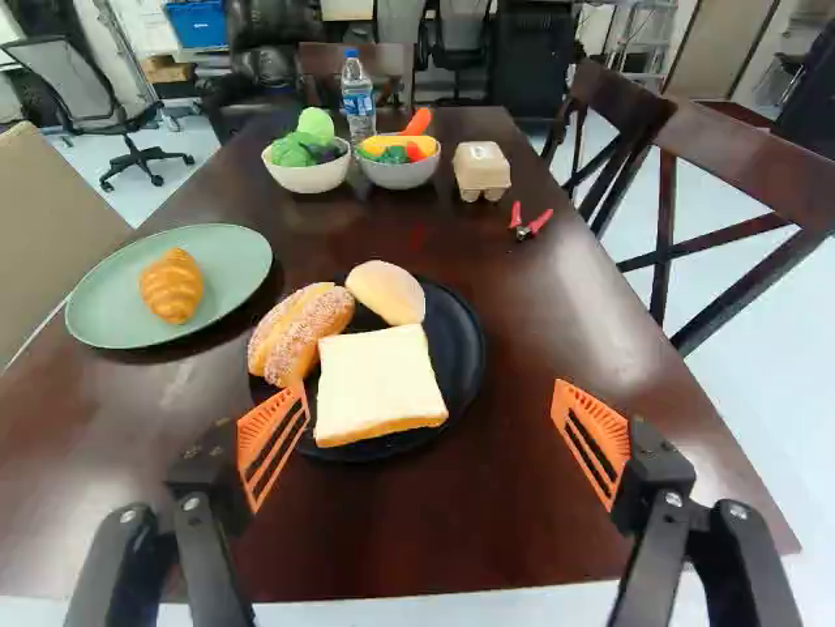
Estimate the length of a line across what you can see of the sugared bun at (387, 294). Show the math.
Physical size ≈ 6.1 cm
Endpoints: (374, 312), (405, 271)
Size in pixels = √((405 - 374)² + (312 - 271)²) = 51 px
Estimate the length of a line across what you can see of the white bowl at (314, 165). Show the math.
Physical size ≈ 14.9 cm
Endpoints: (267, 170), (348, 163)
Size in pixels = √((348 - 267)² + (170 - 163)²) = 81 px
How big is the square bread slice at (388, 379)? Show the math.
Physical size ≈ 10.6 cm
Endpoints: (319, 394), (433, 371)
Size in pixels = √((433 - 319)² + (394 - 371)²) = 116 px
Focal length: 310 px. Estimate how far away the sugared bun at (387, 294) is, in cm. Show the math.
Distance from the camera = focal length · physical size / size in pixels = 310 · 6.1 / 51 = 37.1 cm
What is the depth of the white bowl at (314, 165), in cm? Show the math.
Distance from the camera = focal length · physical size / size in pixels = 310 · 14.9 / 81 = 57.0 cm
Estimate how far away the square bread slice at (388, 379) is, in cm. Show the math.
Distance from the camera = focal length · physical size / size in pixels = 310 · 10.6 / 116 = 28.3 cm
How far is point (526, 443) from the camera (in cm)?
29.6
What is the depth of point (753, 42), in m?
3.486
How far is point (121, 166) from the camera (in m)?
2.518
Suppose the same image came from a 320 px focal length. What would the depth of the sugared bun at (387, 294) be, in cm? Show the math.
Distance from the camera = focal length · physical size / size in pixels = 320 · 6.1 / 51 = 38.3 cm
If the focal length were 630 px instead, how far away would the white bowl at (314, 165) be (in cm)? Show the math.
Distance from the camera = focal length · physical size / size in pixels = 630 · 14.9 / 81 = 115.9 cm
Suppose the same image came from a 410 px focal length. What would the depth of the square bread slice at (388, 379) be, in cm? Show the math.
Distance from the camera = focal length · physical size / size in pixels = 410 · 10.6 / 116 = 37.5 cm
